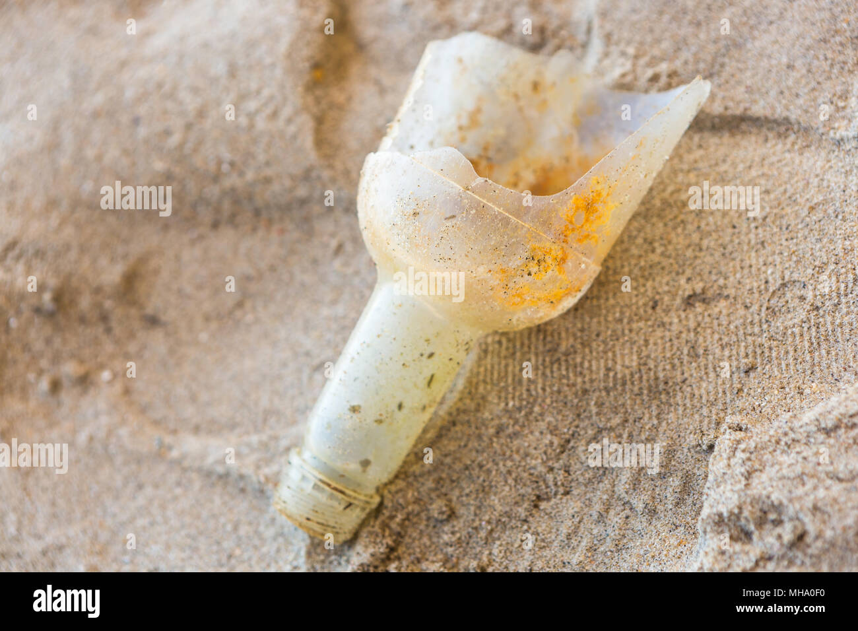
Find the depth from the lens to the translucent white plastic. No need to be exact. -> 253 millimetres
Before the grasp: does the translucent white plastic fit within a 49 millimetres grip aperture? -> No
